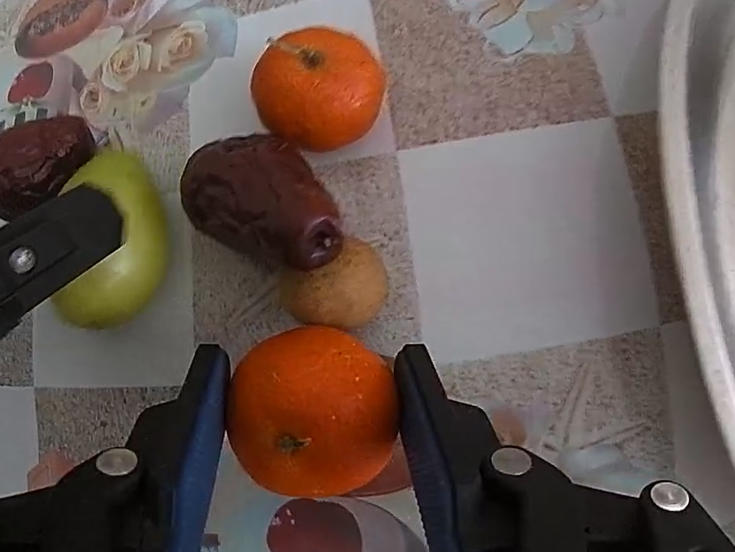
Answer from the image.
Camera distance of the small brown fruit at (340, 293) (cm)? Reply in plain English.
The z-distance from the camera to the small brown fruit at (340, 293) is 12.8 centimeters.
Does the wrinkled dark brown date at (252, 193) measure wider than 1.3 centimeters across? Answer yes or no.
yes
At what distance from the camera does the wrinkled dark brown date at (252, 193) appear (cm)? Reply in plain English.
The camera is separated from the wrinkled dark brown date at (252, 193) by 12.5 centimeters.
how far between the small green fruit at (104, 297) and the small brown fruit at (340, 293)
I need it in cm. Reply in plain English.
The straight-line distance between the small green fruit at (104, 297) and the small brown fruit at (340, 293) is 6.1 centimeters.
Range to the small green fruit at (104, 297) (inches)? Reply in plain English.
The distance from the camera to the small green fruit at (104, 297) is 5.2 inches.
